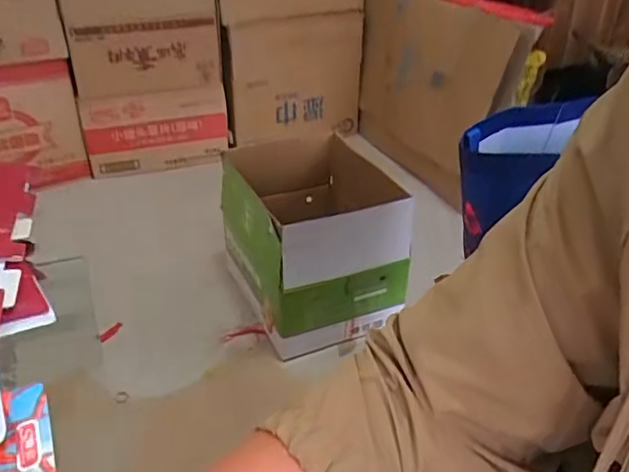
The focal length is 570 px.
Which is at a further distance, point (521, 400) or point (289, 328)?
point (289, 328)

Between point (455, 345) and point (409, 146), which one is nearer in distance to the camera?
point (455, 345)

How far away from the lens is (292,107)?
1.810 metres

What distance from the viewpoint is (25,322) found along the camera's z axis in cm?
47.4

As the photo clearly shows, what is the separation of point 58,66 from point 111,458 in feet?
3.633

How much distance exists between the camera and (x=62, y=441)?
987 millimetres

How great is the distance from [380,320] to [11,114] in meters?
1.245

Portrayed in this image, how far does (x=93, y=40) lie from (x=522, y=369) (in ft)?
5.207

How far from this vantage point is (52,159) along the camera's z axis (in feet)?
5.962

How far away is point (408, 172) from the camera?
166.9cm

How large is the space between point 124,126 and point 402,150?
838 mm

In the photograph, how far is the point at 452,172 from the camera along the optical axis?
1682 mm

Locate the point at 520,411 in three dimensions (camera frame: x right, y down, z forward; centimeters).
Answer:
(10.7, 9.1, 29.8)

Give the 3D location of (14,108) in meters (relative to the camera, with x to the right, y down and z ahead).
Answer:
(-0.867, -0.368, 1.651)

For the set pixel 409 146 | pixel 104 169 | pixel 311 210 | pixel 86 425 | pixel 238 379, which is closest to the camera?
pixel 86 425

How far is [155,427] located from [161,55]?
107.7cm

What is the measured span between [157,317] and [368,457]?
100.5 cm

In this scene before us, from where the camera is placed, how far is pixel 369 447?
1.019ft

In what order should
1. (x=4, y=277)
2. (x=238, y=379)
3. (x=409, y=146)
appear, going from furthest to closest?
(x=409, y=146) → (x=238, y=379) → (x=4, y=277)

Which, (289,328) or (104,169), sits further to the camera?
(104,169)

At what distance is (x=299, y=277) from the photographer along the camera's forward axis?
1024mm

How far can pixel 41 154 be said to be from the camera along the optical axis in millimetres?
1793

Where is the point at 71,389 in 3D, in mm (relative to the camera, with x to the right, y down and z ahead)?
(-460, 290, 1081)
